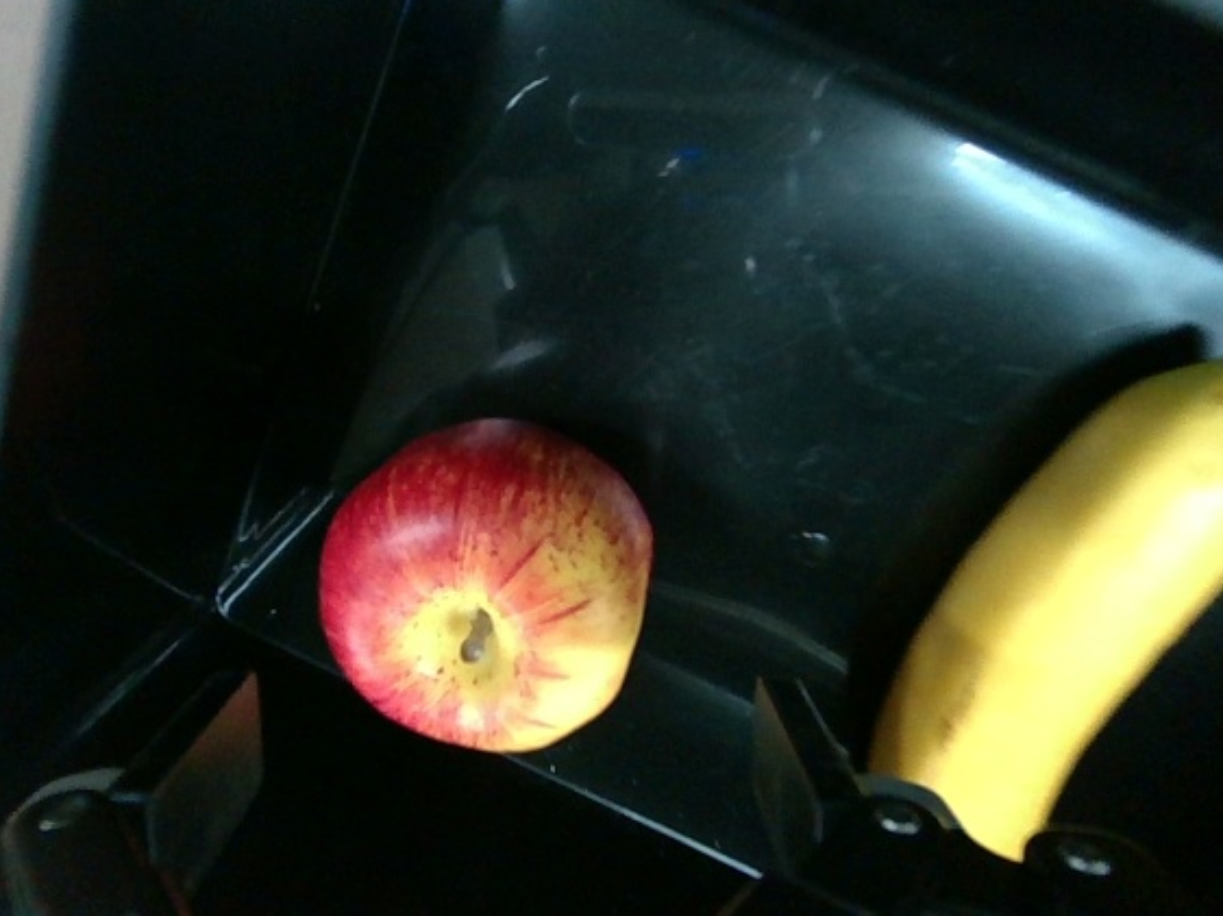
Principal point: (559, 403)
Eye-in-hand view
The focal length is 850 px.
quick one: x, y, z of the apple from the camera in m? axes x right, y down, z forward. -> (-0.014, 0.031, 0.167)
Determine the 3D coordinates of the banana in the camera frame, defined as x right, y down, z forward, and express them in m. -> (0.116, 0.028, 0.172)
